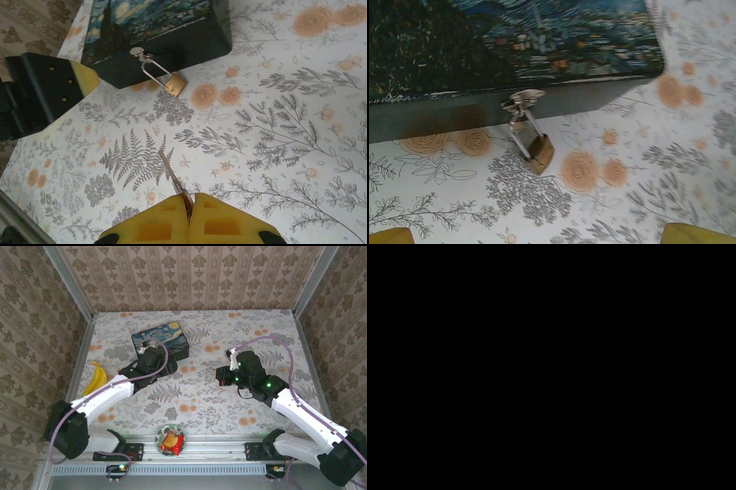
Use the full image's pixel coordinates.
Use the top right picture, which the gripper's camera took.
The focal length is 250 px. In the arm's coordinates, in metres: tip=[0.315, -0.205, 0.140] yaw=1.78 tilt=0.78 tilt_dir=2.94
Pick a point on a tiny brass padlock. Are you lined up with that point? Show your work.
Tiny brass padlock: at (541, 153)
Where the gripper would land, going straight down: (480, 224)
Offset right in the picture ≈ 0.044 m
Offset up in the picture ≈ 0.057 m
Picture right, in the arm's axes = (cos(yaw), sin(yaw)) = (cos(1.78), sin(1.78)) = (-0.208, 0.978)
Picture up, in the arm's axes = (-sin(yaw), cos(yaw)) = (-0.978, -0.208)
Move = offset right * picture right + offset up * picture up = 0.044 * (-0.208, 0.978) + 0.057 * (-0.978, -0.208) = (-0.065, 0.031) m
Goal = tip + move = (0.315, -0.205) + (-0.065, 0.031) = (0.250, -0.174) m
Distance to move = sqrt((-0.065)^2 + 0.031^2) = 0.072 m
Lined up (within 0.02 m)? 0.072 >= 0.02, so no
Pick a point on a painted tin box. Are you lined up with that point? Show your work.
Painted tin box: at (486, 43)
Where the gripper would land, going straight down: (480, 224)
Offset right in the picture ≈ -0.016 m, after correcting for the viewing angle (in raw pixels, the point is right of the landing spot)
Offset up in the picture ≈ 0.107 m
Picture right, in the arm's axes = (cos(yaw), sin(yaw)) = (cos(1.78), sin(1.78)) = (-0.208, 0.978)
Picture up, in the arm's axes = (-sin(yaw), cos(yaw)) = (-0.978, -0.208)
Move = offset right * picture right + offset up * picture up = -0.016 * (-0.208, 0.978) + 0.107 * (-0.978, -0.208) = (-0.101, -0.038) m
Goal = tip + move = (0.315, -0.205) + (-0.101, -0.038) = (0.214, -0.243) m
Distance to move = sqrt((-0.101)^2 + (-0.038)^2) = 0.108 m
Lined up (within 0.02 m)? 0.108 >= 0.02, so no
